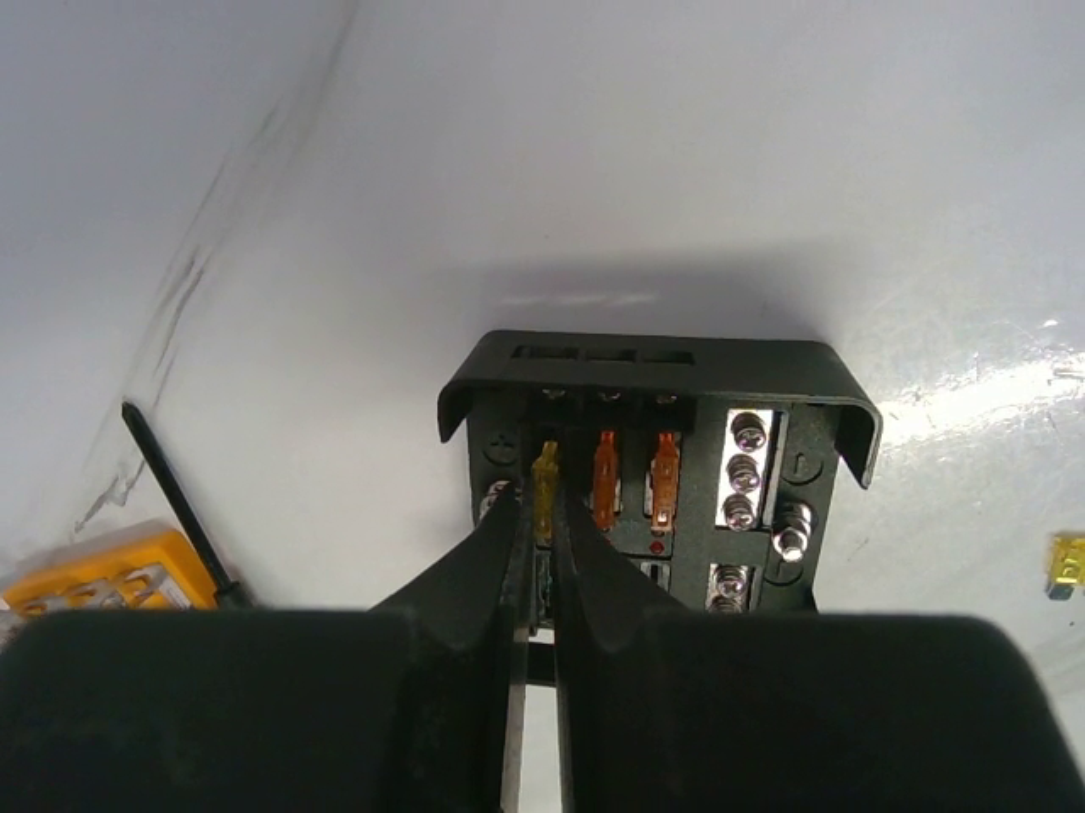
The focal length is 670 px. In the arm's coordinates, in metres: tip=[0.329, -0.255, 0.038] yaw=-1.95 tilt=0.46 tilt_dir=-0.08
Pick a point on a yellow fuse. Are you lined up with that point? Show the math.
Yellow fuse: pixel (545, 461)
Spot straight below the gripper: (521, 470)
Error right in the picture ≈ 0.006 m
Error up in the picture ≈ 0.007 m
Picture right, in the arm's axes = (cos(yaw), sin(yaw)) = (cos(-1.95), sin(-1.95)) = (-0.370, -0.929)
Picture up, in the arm's axes = (-sin(yaw), cos(yaw)) = (0.929, -0.370)
Move = error right · picture right + error up · picture up = 0.006 · (-0.370, -0.929) + 0.007 · (0.929, -0.370) = (0.004, -0.008) m
Target = tip + move = (0.329, -0.255) + (0.004, -0.008) = (0.333, -0.263) m
Length of the move = √(0.004² + (-0.008)²) = 0.009 m
Lined up (within 0.02 m)? 0.009 < 0.02, so yes
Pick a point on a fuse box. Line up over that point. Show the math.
Fuse box: pixel (662, 365)
Spot straight below the gripper: (521, 470)
Error right in the picture ≈ 0.030 m
Error up in the picture ≈ 0.027 m
Picture right, in the arm's axes = (cos(yaw), sin(yaw)) = (cos(-1.95), sin(-1.95)) = (-0.370, -0.929)
Picture up, in the arm's axes = (-sin(yaw), cos(yaw)) = (0.929, -0.370)
Move = error right · picture right + error up · picture up = 0.030 · (-0.370, -0.929) + 0.027 · (0.929, -0.370) = (0.014, -0.038) m
Target = tip + move = (0.329, -0.255) + (0.014, -0.038) = (0.343, -0.293) m
Length of the move = √(0.014² + (-0.038)²) = 0.040 m
Lined up to begin with (within 0.02 m)? 0.040 ≥ 0.02, so no
